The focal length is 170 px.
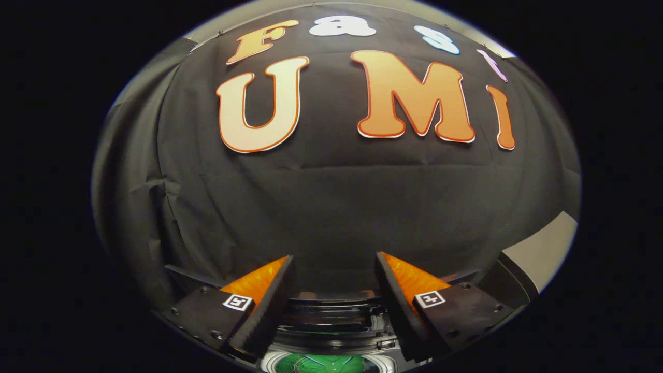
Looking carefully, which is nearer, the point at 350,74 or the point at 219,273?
the point at 350,74

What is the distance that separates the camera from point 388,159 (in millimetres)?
398

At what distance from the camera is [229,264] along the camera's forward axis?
0.56 meters

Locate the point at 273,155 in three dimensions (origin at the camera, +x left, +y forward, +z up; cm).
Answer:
(16.3, 41.2, 11.3)

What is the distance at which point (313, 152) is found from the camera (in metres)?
0.41

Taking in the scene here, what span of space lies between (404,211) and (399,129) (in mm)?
251

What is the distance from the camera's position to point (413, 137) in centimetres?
37.6

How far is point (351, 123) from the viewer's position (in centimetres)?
37.6

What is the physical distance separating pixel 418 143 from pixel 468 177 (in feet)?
0.70

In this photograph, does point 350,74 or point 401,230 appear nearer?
point 350,74

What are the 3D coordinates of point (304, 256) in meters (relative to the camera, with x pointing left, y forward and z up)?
(0.102, 0.511, -0.236)

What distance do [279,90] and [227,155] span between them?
0.27 metres

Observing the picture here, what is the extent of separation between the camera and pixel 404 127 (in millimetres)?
367

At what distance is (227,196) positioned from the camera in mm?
466

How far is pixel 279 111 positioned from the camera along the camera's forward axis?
37.4 cm

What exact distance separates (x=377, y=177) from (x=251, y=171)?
343 mm

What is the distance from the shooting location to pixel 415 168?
40.1 cm

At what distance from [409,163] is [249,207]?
478 millimetres

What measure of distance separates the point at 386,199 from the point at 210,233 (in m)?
0.64

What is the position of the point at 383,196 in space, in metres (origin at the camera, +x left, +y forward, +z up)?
(-0.122, 0.430, -0.010)
